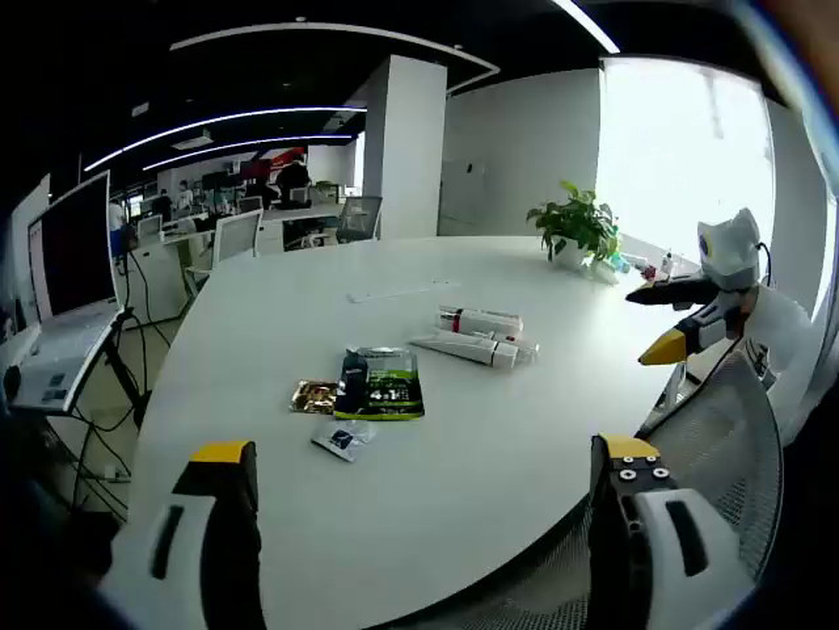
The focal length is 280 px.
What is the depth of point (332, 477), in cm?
24.4
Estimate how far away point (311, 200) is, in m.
2.93
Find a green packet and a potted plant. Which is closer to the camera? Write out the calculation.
Green packet: pixel (380, 377), depth ≈ 39.4 cm
Potted plant: pixel (574, 226), depth ≈ 93.4 cm
Compare the depths: 39.4 < 93.4
Answer: green packet
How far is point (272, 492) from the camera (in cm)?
21.0
